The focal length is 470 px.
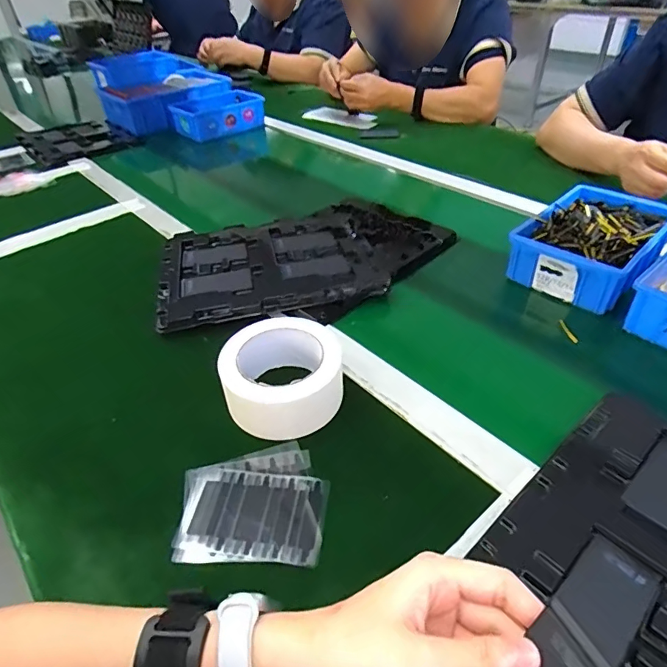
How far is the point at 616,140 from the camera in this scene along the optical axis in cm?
80.4

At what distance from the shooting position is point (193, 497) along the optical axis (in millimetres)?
382

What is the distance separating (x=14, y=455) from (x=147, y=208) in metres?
0.538

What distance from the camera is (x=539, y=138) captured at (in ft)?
3.188

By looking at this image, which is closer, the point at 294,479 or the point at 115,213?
the point at 294,479

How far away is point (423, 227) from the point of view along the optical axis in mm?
715

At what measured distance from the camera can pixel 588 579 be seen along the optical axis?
305 mm

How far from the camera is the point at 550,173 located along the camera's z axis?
1022mm

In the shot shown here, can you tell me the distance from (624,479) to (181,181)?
165.1 cm

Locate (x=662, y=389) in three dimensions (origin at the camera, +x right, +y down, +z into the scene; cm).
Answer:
(37.2, 6.3, 52.9)

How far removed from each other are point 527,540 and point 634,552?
72 millimetres

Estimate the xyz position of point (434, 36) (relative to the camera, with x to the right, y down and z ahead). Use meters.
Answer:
(0.302, -0.891, 1.401)

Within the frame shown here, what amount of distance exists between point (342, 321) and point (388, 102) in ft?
2.652

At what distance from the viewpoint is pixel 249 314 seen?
1.794ft

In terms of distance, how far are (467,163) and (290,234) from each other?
0.582m

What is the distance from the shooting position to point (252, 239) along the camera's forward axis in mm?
675

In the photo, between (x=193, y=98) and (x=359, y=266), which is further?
(x=193, y=98)

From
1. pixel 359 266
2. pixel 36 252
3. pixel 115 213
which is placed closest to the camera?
pixel 359 266

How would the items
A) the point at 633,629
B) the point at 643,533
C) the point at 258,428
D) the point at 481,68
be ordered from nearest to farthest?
the point at 633,629 → the point at 643,533 → the point at 258,428 → the point at 481,68

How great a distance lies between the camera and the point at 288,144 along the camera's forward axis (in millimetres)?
1796

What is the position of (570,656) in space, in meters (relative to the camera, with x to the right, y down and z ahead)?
(0.103, 0.141, 0.204)

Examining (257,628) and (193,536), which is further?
(193,536)

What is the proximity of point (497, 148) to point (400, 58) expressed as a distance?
0.646m
